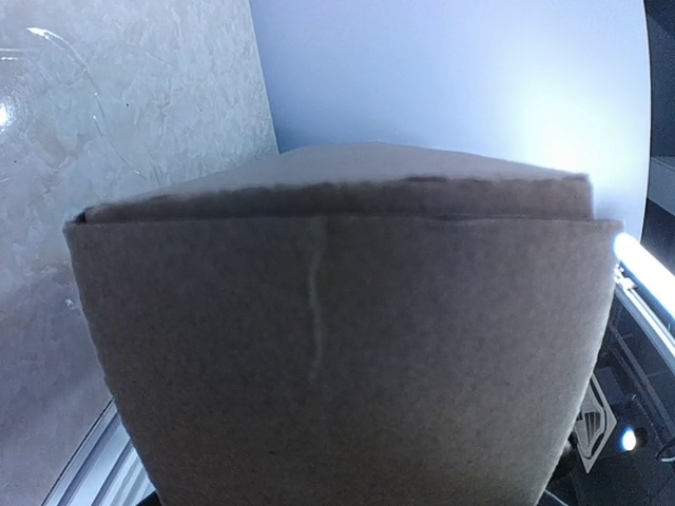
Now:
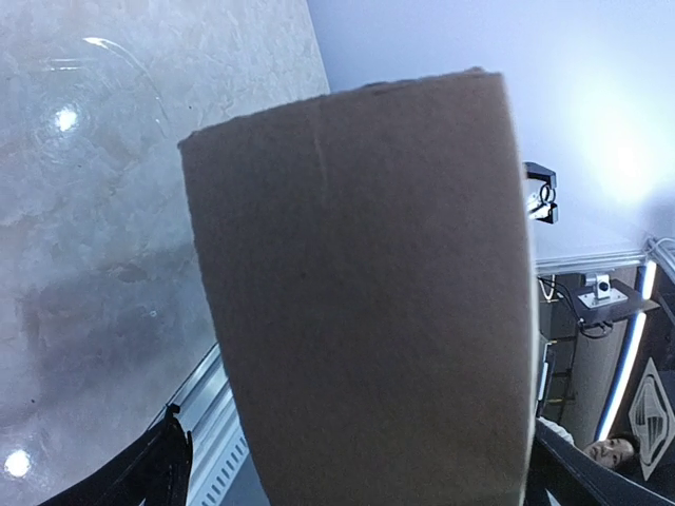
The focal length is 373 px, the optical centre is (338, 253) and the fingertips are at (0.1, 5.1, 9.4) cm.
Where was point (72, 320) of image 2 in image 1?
[6, 324]
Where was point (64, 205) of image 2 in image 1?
[0, 201]
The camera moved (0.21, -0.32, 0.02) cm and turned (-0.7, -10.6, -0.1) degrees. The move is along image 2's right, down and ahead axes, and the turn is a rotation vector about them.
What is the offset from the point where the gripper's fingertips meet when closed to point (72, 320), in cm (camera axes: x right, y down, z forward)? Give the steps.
In image 1: (6, 324)
Lens distortion: too large to triangulate
Depth ≈ 20.8 cm
Right of the camera ≈ -18.3 cm
Down from the camera ≈ 4.6 cm
Offset = (right, down, depth) - fingertips = (-18.3, 4.6, 20.8) - (0.1, 5.1, 9.4) = (-18.4, -0.5, 11.4) cm
Between the fingers? no
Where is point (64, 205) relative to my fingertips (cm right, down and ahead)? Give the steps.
In image 1: (0, 201)
Lens distortion: too large to triangulate
Depth ≈ 21.0 cm
Right of the camera ≈ -19.1 cm
Down from the camera ≈ -3.4 cm
Offset = (right, down, depth) - fingertips = (-19.1, -3.4, 21.0) - (0.1, 5.1, 9.4) = (-19.2, -8.5, 11.6) cm
Between the fingers? no
